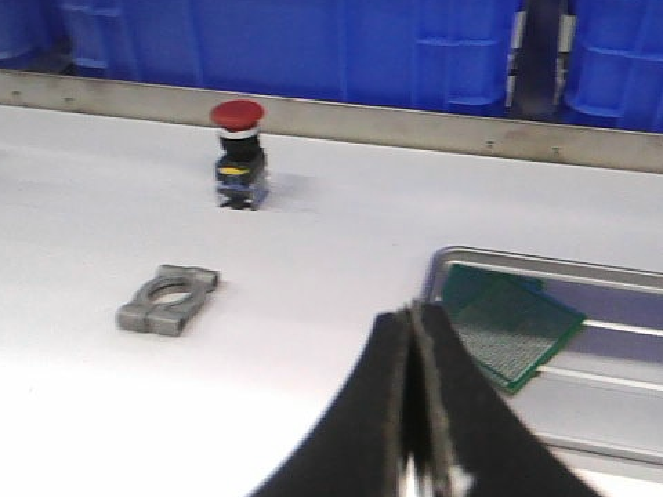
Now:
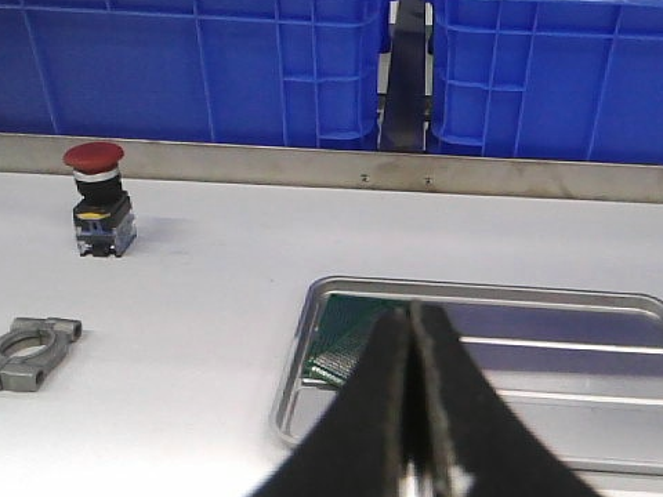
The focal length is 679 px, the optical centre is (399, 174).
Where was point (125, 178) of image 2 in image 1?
[260, 134]
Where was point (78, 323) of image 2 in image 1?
[216, 274]
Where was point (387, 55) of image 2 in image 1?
[522, 14]
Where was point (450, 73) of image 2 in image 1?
[593, 40]
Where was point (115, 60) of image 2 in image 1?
[258, 17]
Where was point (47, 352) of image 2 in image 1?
[189, 301]
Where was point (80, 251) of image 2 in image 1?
[219, 203]
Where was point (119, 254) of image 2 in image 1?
[254, 208]
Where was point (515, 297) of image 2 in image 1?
[646, 282]
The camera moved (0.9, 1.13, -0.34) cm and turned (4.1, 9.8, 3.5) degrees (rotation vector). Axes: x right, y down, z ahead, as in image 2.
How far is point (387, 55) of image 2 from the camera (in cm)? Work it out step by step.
In image 1: (522, 14)
Lens distortion: small
Corrected for the turn = (522, 14) rotated by (-4.1, -9.8, -3.5) degrees = (395, 63)
Parallax in x = 395 - 387 = 8 px, too small to triangulate
Estimated depth ~ 79.6 cm
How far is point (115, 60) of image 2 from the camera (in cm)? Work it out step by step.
In image 1: (258, 17)
Lens distortion: small
Corrected for the turn = (258, 17) rotated by (-4.1, -9.8, -3.5) degrees = (126, 73)
Parallax in y = 73 - 60 = 13 px
Pixels from centre = 73 - 174 = -101 px
Depth = (focal length * move down - pixels from centre * move ahead) / parallax = (679 * 1.13 - (-101) * (-0.34)) / 13 = (767.27 - 34.34) / 13 = 732.93 / 13 = 56.4 cm
